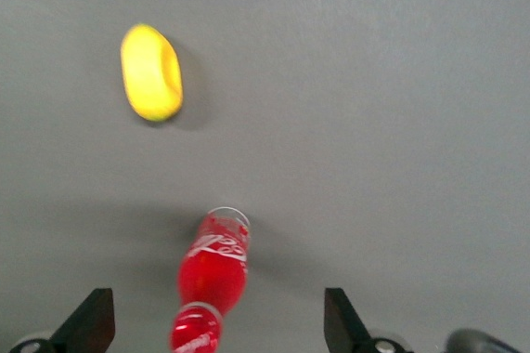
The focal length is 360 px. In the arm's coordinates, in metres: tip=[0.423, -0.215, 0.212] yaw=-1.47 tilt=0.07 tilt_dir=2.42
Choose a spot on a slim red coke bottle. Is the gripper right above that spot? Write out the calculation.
Slim red coke bottle: pixel (213, 269)
Spot straight below the gripper: (238, 188)
Error right in the picture ≈ -0.012 m
Error up in the picture ≈ -0.027 m
Picture right, in the arm's axes = (cos(yaw), sin(yaw)) = (cos(-1.47), sin(-1.47)) = (0.101, -0.995)
Picture up, in the arm's axes = (-sin(yaw), cos(yaw)) = (0.995, 0.101)
Move = error right × picture right + error up × picture up = -0.012 × (0.101, -0.995) + (-0.027) × (0.995, 0.101) = (-0.028, 0.009) m
Target = tip + move = (0.423, -0.215) + (-0.028, 0.009) = (0.395, -0.206) m
Length of the move = √((-0.028)² + 0.009²) = 0.029 m
Lined up (within 0.02 m)? 0.029 ≥ 0.02, so no
